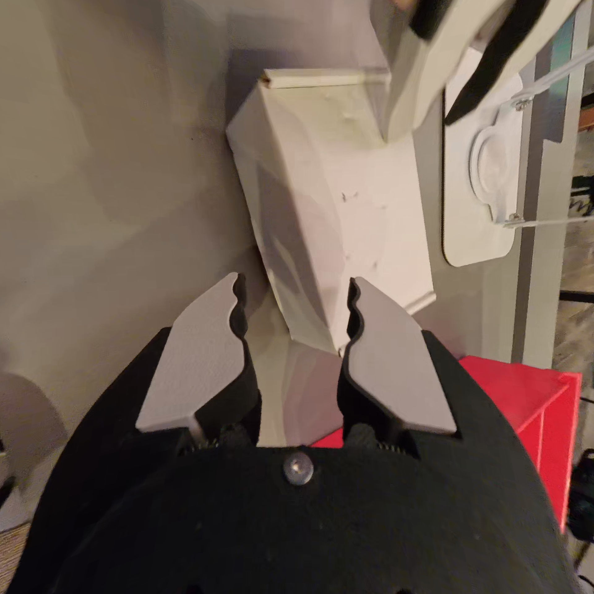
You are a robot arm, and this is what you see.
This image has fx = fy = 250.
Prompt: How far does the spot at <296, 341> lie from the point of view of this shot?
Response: Approximately 207 mm.

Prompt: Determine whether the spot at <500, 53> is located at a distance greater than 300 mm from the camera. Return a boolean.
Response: False

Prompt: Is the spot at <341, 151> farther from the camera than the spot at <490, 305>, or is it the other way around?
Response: The spot at <490, 305>.

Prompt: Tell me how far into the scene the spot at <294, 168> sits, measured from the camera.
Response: Approximately 131 mm.

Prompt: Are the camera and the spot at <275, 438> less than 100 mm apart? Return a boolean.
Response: False

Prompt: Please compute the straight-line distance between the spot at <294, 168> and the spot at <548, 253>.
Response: Approximately 537 mm.

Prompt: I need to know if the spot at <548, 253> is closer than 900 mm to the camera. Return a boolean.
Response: True

